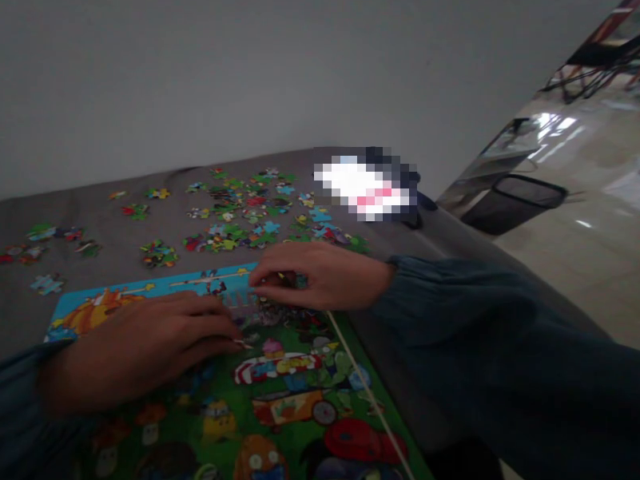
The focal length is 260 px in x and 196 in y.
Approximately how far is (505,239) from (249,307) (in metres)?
1.480

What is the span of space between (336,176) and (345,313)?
27.5 centimetres

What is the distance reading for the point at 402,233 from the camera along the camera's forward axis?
381mm

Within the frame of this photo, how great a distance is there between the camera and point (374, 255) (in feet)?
1.157

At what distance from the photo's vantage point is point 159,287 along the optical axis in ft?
0.884

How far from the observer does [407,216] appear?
0.382 metres

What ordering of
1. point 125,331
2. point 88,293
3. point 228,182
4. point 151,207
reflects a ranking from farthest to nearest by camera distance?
point 228,182
point 151,207
point 88,293
point 125,331

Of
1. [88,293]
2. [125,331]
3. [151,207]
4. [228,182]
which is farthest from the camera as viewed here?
[228,182]

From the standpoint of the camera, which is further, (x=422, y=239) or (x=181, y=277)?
(x=422, y=239)

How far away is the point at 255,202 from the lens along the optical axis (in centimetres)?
38.3

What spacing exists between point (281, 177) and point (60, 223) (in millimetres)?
358

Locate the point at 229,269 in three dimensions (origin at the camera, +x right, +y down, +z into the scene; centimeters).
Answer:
(-10.9, 4.9, 30.0)

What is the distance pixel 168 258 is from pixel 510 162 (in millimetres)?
1555

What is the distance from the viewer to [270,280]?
0.246 m

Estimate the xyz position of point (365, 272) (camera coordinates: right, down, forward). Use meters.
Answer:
(0.034, 0.035, 0.225)

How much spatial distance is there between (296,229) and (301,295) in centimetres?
15.8

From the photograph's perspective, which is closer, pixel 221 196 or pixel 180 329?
pixel 180 329

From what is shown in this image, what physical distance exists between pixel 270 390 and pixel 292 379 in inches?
0.85

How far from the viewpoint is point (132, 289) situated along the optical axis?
0.856 ft

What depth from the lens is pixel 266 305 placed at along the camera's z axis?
27.7 centimetres

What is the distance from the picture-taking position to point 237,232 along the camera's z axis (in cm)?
33.9

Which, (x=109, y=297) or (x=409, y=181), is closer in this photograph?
(x=109, y=297)

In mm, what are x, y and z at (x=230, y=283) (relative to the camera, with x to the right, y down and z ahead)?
(-103, 68, 289)
